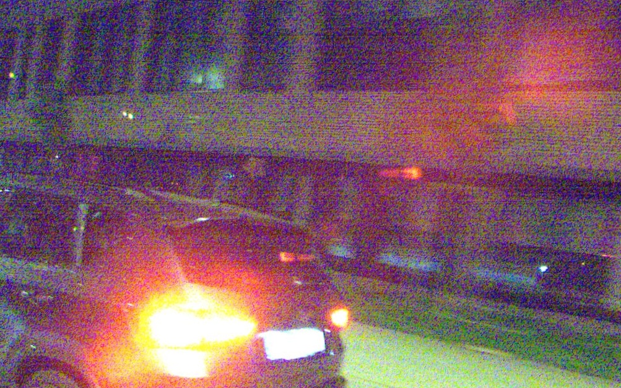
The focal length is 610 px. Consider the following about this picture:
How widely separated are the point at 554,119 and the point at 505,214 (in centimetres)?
430

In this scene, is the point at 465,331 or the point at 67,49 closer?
the point at 465,331

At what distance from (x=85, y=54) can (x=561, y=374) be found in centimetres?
1938

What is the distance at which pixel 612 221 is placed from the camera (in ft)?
44.7

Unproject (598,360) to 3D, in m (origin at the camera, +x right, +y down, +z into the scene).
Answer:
(3.81, 2.11, 7.86)

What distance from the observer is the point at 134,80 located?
63.3ft

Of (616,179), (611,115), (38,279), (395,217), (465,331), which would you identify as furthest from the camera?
(395,217)

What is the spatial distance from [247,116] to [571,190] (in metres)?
8.06

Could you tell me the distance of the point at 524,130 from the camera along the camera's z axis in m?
11.6

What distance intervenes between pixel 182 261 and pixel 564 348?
284 inches

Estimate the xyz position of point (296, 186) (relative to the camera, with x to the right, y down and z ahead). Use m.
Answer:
(-0.40, -0.20, 17.35)

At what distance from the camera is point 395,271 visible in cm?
1765

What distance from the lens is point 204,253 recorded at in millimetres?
2738

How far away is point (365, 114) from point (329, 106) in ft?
3.44

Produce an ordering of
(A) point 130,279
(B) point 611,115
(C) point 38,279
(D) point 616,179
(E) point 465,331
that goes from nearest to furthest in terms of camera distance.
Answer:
(A) point 130,279 < (C) point 38,279 < (E) point 465,331 < (B) point 611,115 < (D) point 616,179

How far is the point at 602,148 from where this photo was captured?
10.8 metres

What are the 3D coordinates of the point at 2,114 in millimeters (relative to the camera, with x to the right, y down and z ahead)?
(-12548, -3085, 25589)

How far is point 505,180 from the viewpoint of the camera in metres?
13.5

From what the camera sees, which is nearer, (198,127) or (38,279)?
(38,279)

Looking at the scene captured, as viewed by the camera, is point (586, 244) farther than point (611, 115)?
Yes

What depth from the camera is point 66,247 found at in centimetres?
366

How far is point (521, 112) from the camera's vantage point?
11.7 metres

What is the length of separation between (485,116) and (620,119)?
272 centimetres
